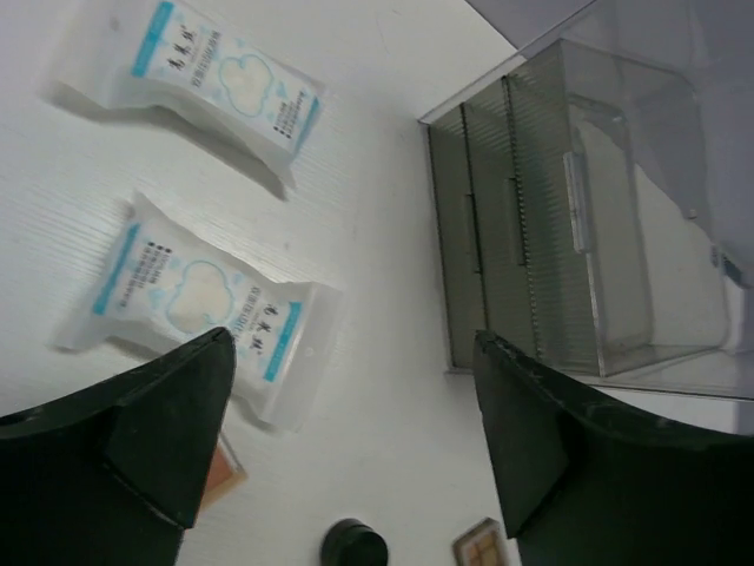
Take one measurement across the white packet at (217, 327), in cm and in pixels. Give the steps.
True span ~ 16.7 cm
Opposite edges: (103, 271), (319, 378)
Span in the image = sqrt((319 - 103)**2 + (378 - 271)**2) = 241 px
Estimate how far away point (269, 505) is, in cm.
34.6
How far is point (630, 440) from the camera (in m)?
0.061
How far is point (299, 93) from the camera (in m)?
0.361
